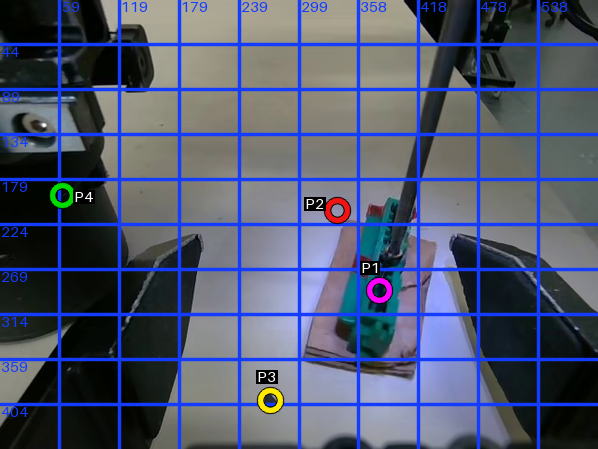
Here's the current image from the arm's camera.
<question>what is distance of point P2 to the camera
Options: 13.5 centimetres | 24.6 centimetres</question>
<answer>13.5 centimetres</answer>
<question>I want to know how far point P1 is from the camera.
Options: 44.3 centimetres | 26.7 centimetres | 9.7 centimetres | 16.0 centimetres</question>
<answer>9.7 centimetres</answer>
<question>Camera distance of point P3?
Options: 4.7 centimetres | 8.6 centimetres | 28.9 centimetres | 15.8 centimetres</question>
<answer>8.6 centimetres</answer>
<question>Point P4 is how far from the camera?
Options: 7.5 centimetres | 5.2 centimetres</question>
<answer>7.5 centimetres</answer>
